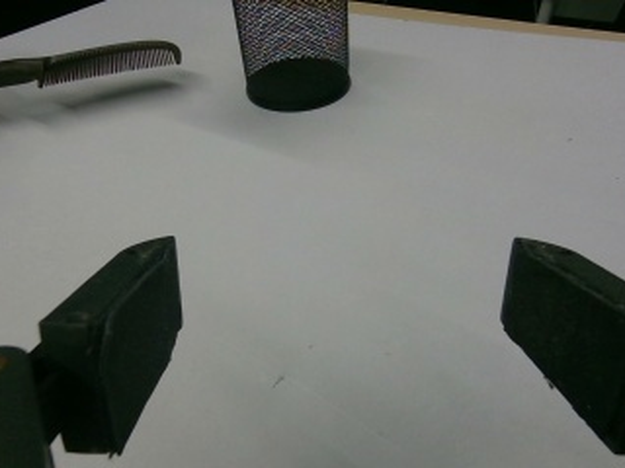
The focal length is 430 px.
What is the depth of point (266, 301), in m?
0.192
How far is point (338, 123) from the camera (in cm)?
29.5
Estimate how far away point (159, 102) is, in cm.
34.1
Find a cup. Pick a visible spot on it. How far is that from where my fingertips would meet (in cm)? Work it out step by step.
Where the fingertips would meet: at (339, 258), depth ~ 11.2 cm
Cup: at (293, 36), depth ~ 27.5 cm
Ahead = object depth - fingertip depth = 27.5 - 11.2 = 16.3 cm
Right of the fingertips ~ -1.7 cm
Down from the fingertips ~ -13.5 cm
Total distance = sqrt(ahead**2 + right**2 + down**2) = sqrt(16.3**2 + (-1.7)**2 + (-13.5)**2) = 21.2 cm
